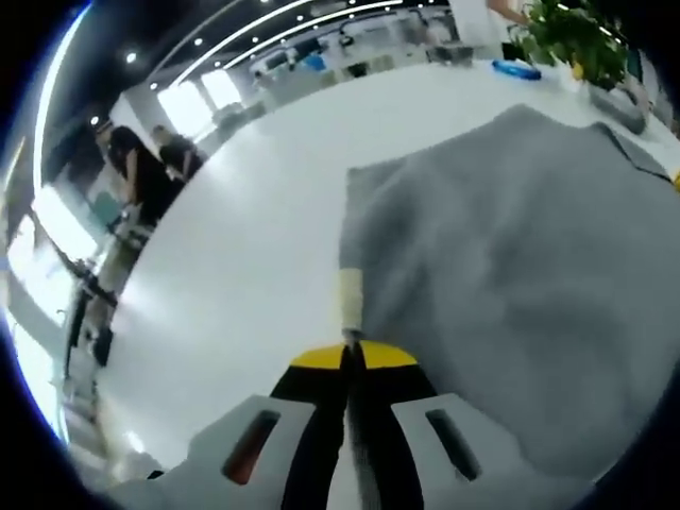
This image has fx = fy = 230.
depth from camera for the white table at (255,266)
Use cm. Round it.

Around 21 cm.

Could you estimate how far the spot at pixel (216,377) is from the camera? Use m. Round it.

Approximately 0.14 m.

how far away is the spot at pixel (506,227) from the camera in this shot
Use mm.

Depth: 131 mm.

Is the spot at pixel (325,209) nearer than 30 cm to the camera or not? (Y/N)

Y

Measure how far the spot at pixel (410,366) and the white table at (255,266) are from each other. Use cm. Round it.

I get 17 cm.

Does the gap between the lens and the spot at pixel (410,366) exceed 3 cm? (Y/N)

Y

